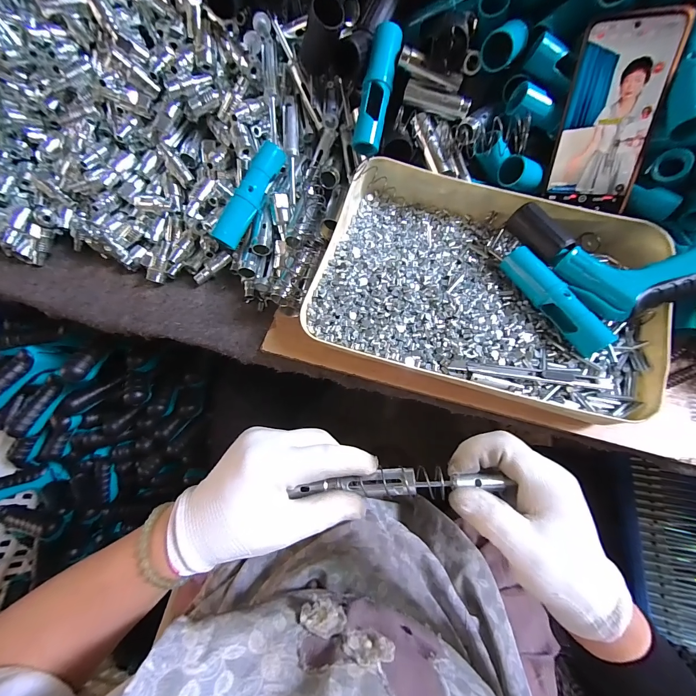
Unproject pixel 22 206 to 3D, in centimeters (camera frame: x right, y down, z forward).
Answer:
(-42.8, -18.5, 42.6)

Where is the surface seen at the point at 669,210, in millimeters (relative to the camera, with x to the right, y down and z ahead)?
(319, -137, 323)

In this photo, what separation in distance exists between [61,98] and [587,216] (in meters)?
0.612

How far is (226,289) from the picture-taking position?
404 millimetres

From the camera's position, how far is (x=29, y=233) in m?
0.411

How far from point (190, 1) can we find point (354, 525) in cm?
64.4

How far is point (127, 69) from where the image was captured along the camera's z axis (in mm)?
363

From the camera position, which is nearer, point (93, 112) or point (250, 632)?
point (250, 632)

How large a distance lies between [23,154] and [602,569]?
72.5 centimetres

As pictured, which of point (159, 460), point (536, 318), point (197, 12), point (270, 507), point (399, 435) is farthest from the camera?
point (399, 435)

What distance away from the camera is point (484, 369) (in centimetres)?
29.4

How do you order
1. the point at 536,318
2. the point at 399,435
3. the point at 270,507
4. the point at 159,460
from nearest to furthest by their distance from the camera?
the point at 270,507 → the point at 536,318 → the point at 159,460 → the point at 399,435

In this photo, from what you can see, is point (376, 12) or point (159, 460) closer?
point (376, 12)

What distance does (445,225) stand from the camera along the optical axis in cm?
38.1

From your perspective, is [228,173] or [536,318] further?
[228,173]

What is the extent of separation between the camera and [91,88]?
0.385 meters

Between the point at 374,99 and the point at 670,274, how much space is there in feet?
1.057

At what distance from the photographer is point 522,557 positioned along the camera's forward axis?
0.197 meters

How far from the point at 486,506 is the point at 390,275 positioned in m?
0.223

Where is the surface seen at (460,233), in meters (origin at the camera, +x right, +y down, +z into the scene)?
(0.131, -0.134, 0.378)

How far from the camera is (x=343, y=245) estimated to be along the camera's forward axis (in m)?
0.354

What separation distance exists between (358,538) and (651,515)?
44.2 centimetres

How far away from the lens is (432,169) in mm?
353
